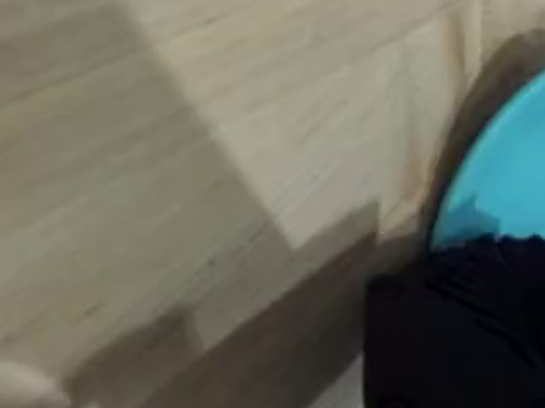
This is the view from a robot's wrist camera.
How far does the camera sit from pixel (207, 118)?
Approx. 112 mm.
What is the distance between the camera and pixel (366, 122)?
Approx. 147 mm.
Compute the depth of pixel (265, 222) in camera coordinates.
Approx. 131 mm.
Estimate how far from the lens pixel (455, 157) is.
Approx. 174 mm.
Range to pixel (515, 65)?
Approx. 191 mm.
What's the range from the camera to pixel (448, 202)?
Approx. 180 mm.
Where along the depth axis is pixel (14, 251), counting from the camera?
Approx. 95 mm.
